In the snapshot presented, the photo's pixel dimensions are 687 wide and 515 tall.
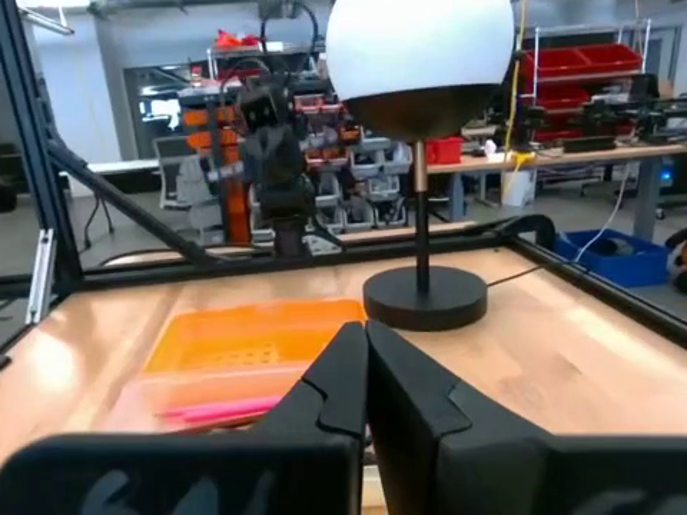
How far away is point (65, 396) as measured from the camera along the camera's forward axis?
1.448 feet

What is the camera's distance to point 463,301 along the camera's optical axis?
1.790ft

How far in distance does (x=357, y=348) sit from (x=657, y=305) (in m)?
0.559

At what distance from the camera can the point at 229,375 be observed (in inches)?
15.65

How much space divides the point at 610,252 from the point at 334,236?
242.6 cm

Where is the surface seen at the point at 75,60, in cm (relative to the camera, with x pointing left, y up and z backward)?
(248.4, 182.1, -413.8)

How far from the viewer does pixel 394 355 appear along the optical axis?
0.085 metres

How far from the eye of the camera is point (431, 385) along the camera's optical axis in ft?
0.239

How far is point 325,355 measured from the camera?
8.5 centimetres

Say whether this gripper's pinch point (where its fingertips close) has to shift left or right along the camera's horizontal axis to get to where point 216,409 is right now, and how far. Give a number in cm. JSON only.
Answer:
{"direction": "left", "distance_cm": 11.2}

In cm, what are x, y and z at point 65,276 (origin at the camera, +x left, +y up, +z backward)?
(44.2, -3.1, -71.0)

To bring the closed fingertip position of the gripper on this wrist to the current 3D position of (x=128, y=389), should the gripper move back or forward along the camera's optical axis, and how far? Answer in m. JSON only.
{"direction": "forward", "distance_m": 0.315}

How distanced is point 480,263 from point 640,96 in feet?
11.395

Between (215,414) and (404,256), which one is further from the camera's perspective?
(404,256)

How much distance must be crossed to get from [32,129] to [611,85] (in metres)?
4.093

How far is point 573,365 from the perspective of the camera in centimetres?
43.9

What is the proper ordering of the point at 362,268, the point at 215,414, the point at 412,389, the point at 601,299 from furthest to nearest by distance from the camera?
the point at 362,268
the point at 601,299
the point at 215,414
the point at 412,389

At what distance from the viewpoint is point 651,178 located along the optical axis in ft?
9.107

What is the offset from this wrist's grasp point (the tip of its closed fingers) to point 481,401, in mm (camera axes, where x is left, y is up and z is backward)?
(-16, -2, 41)

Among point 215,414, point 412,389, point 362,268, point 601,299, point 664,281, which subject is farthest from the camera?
point 664,281

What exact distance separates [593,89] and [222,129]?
294.1 cm

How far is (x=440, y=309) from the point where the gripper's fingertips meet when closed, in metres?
0.434

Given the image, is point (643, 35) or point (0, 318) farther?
point (643, 35)

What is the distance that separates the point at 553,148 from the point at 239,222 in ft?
5.940

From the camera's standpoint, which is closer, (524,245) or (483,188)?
(524,245)

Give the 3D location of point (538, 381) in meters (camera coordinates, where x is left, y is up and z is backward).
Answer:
(-0.171, -0.109, -0.417)

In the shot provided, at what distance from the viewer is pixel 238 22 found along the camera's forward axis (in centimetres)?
429.2
